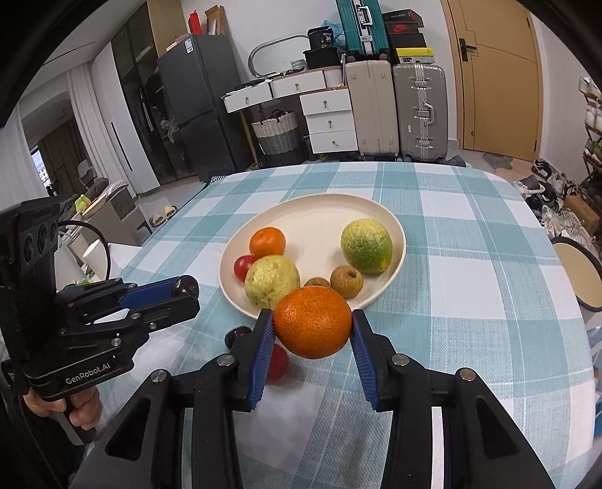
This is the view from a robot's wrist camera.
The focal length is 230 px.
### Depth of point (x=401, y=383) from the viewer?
6.5 centimeters

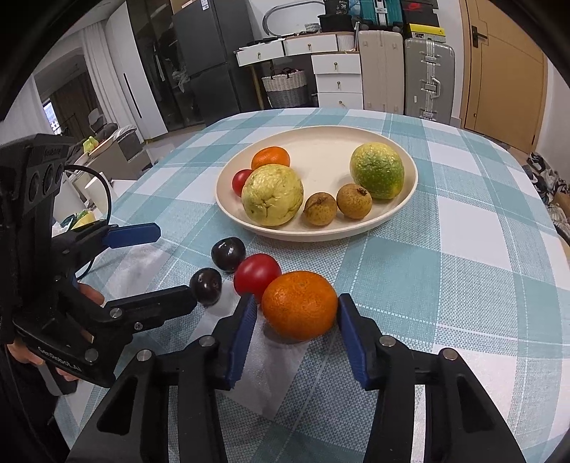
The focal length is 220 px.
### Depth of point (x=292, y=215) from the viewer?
17.9 centimeters

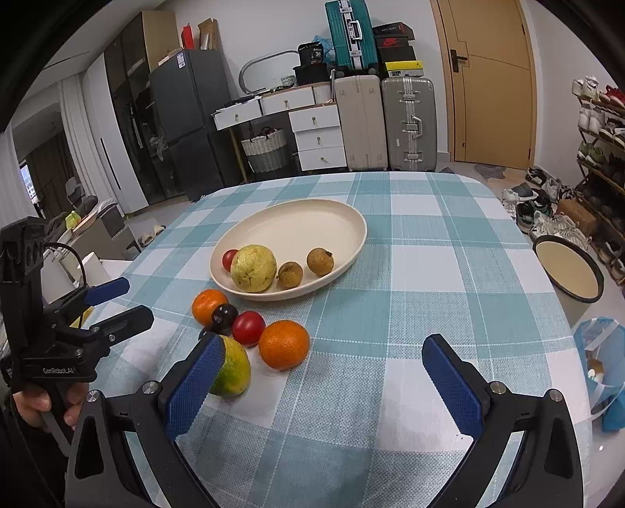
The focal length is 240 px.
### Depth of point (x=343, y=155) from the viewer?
182.9 centimeters

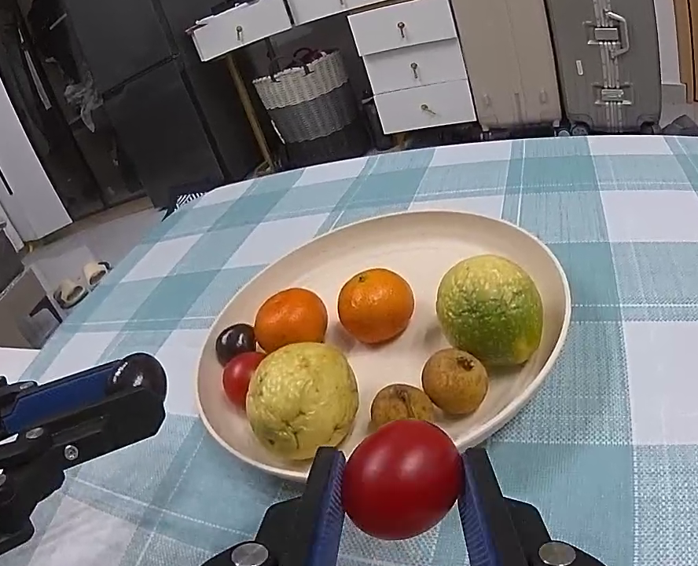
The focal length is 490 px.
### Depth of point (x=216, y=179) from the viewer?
229.9 centimeters

